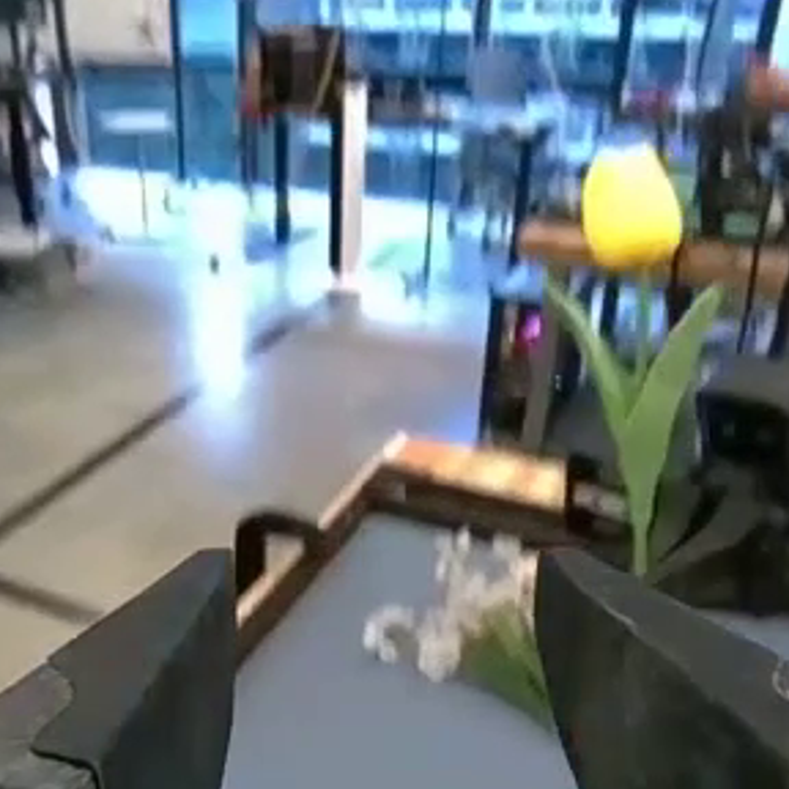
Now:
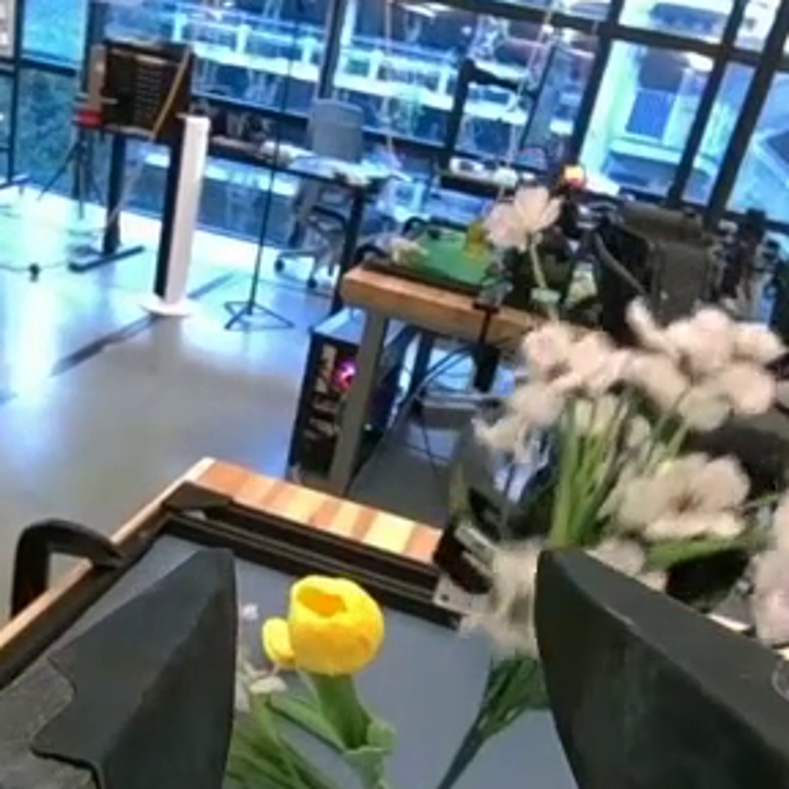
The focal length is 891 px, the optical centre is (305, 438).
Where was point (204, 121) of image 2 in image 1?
[361, 94]
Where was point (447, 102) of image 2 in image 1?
[613, 29]
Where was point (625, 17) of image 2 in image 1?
out of view
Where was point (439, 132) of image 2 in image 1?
[607, 62]
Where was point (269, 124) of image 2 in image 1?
[426, 84]
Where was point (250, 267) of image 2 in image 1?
[422, 231]
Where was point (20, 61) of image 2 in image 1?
[180, 60]
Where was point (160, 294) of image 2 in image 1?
[335, 271]
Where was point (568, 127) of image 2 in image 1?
[753, 32]
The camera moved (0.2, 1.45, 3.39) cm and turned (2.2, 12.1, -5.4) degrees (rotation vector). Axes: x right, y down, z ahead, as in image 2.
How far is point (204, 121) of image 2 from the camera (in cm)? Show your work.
In image 1: (361, 94)
Lens distortion: small
Without the rotation = (361, 94) rotated by (-2.2, -12.1, 5.4) degrees = (203, 129)
Parallax in y = 129 - 121 = 8 px, too small to triangulate
Depth by eye ≈ 385.3 cm
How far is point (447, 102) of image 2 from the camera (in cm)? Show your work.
In image 1: (613, 29)
Lens distortion: small
Without the rotation = (613, 29) rotated by (-2.2, -12.1, 5.4) degrees = (443, 109)
Parallax in y = 109 - 102 = 7 px, too small to triangulate
Depth by eye ≈ 449.2 cm
